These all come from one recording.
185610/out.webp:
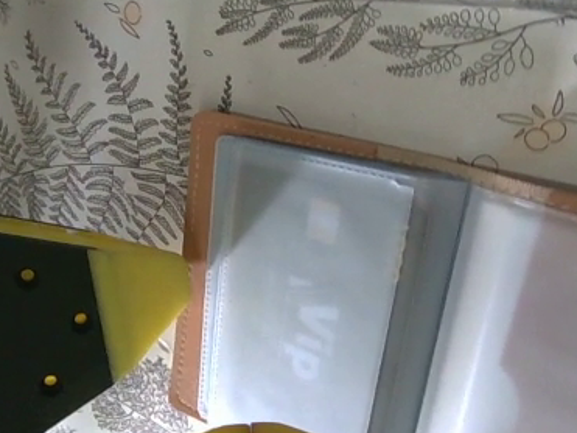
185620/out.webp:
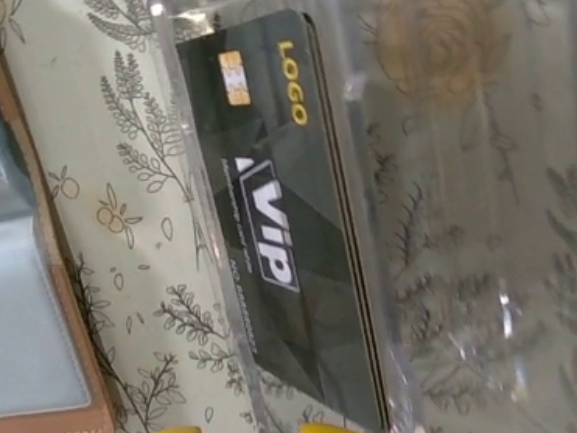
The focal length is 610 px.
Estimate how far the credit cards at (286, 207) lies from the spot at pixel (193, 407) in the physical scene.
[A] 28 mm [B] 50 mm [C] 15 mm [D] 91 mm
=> [D]
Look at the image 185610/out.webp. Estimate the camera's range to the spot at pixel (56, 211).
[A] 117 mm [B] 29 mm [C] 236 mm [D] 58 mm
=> [C]
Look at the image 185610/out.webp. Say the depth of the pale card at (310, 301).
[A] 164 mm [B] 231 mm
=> [A]
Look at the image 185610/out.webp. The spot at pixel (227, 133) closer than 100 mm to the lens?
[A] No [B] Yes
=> [A]
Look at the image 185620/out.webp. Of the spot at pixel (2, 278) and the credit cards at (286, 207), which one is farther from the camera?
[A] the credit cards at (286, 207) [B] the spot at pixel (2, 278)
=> [B]
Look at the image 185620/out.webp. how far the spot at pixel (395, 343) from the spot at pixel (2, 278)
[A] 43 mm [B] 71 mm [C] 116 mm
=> [C]
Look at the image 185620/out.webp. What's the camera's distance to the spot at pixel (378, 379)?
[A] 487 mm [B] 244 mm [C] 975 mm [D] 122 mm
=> [D]
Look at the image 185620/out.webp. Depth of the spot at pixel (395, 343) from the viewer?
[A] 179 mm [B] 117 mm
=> [B]
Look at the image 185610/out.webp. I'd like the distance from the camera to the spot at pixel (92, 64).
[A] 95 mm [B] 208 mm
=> [B]
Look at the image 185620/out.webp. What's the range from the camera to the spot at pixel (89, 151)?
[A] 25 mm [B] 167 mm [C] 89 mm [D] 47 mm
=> [B]
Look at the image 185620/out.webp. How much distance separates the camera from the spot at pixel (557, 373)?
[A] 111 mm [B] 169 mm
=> [B]
